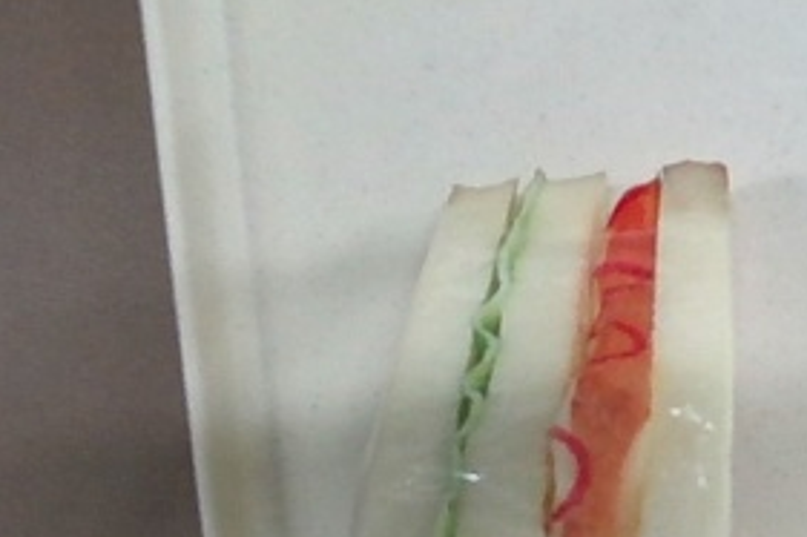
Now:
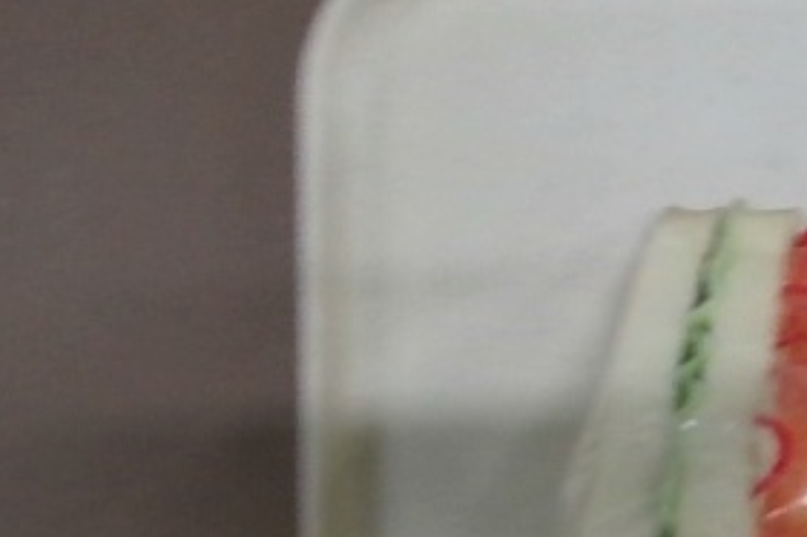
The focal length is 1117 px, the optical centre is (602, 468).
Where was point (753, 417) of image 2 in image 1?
moved
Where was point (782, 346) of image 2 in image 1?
moved
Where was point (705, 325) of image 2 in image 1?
moved
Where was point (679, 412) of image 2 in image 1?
moved
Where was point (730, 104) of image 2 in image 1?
out of view
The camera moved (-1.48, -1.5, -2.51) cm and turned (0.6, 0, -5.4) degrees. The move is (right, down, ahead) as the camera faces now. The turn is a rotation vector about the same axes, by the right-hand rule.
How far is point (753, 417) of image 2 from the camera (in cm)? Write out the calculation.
Same point in image 1: it moved, so can't triangulate
Depth by eye ≈ 16.9 cm
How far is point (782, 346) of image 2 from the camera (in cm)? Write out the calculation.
Same point in image 1: it moved, so can't triangulate
Depth by eye ≈ 17.9 cm
